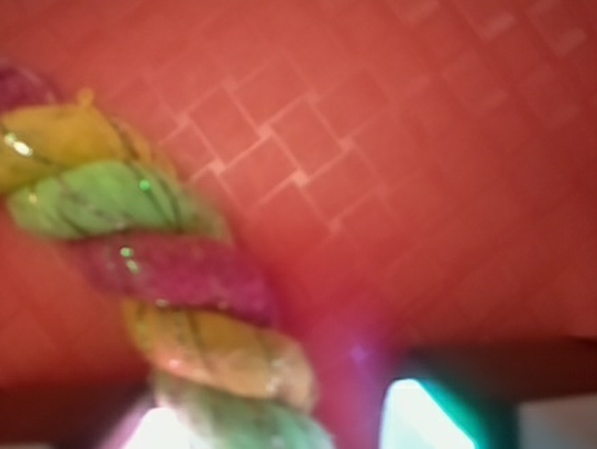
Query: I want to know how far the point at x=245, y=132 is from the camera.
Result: 69 mm.
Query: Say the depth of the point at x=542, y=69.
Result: 74 mm.
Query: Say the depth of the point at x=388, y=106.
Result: 71 mm.
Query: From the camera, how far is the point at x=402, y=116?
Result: 71 mm.
